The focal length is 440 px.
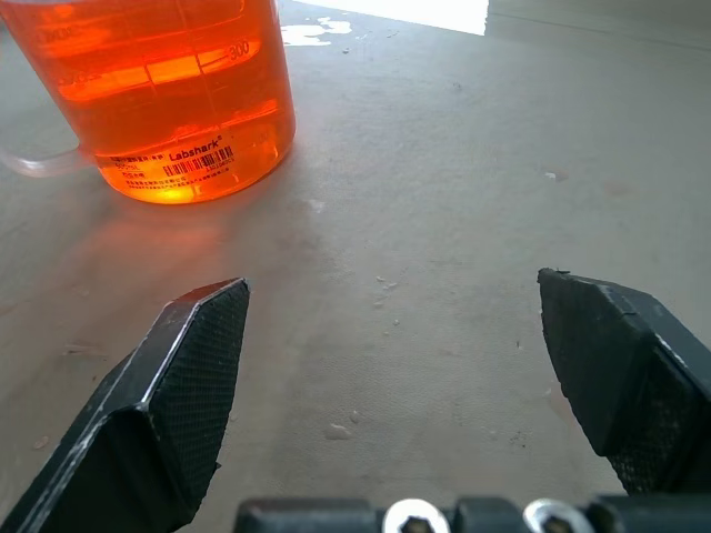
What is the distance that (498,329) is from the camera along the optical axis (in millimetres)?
127

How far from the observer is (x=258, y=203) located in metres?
0.171

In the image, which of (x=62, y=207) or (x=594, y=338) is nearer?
(x=594, y=338)

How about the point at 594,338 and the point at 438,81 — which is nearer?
the point at 594,338

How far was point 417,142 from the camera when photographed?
190 millimetres

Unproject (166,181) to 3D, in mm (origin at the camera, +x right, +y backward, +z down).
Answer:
(-66, -160, -30)

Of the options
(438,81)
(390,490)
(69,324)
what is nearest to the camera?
(390,490)

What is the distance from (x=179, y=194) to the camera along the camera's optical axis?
0.166 metres

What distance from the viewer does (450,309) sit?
13.2 cm

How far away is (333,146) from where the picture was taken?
0.193m

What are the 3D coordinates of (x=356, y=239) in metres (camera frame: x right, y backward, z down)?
(0.002, -0.154, -0.009)

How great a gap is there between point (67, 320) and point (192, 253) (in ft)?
0.143

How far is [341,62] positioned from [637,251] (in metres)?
0.178

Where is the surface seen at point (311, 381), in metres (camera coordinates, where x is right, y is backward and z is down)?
(-0.010, -0.120, 0.032)

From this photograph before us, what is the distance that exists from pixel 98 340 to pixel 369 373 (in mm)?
82

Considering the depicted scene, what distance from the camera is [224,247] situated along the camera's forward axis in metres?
0.157

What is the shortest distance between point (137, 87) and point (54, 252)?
7.0 centimetres

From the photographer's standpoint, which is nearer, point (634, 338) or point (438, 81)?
point (634, 338)

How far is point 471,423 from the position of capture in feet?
0.362

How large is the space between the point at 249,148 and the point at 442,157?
0.078 m

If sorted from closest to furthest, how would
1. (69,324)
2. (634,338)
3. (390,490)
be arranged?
(634,338) → (390,490) → (69,324)

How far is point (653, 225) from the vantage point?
149 millimetres

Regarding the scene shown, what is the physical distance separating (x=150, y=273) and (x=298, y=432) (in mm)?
78
